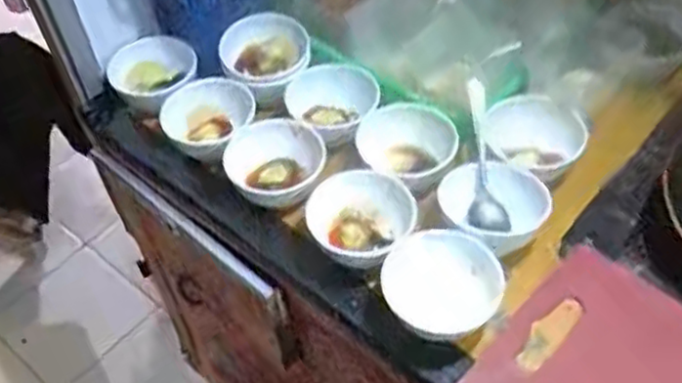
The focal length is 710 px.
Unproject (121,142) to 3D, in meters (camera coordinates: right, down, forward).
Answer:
(-0.245, -0.055, 0.785)

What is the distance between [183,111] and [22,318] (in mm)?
1149

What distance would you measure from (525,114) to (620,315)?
0.21 m

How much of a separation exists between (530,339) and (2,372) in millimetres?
1389

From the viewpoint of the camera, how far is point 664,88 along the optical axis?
718 millimetres

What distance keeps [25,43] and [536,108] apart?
1.17 meters

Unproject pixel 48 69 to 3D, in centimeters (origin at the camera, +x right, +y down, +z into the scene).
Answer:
(-64.3, -26.7, 154.1)

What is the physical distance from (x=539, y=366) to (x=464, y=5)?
388mm

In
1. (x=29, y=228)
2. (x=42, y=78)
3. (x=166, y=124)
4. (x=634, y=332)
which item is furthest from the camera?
(x=29, y=228)

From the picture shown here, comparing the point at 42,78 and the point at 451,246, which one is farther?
the point at 42,78

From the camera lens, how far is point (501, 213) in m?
0.61

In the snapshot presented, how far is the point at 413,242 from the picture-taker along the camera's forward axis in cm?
58.4

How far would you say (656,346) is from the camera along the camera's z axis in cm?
57.1

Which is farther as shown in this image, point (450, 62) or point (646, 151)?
point (450, 62)

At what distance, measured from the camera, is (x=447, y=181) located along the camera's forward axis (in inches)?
25.28

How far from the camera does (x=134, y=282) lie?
5.185 feet

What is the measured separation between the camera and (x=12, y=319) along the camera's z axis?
5.310ft

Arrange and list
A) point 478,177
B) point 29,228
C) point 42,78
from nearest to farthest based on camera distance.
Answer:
point 478,177
point 42,78
point 29,228

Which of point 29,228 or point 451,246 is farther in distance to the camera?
point 29,228

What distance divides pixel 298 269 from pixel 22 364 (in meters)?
1.16

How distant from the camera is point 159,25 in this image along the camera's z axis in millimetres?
787

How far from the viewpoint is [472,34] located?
769 mm

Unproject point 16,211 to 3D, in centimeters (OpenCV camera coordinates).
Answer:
(-79.1, 4.9, 170.5)
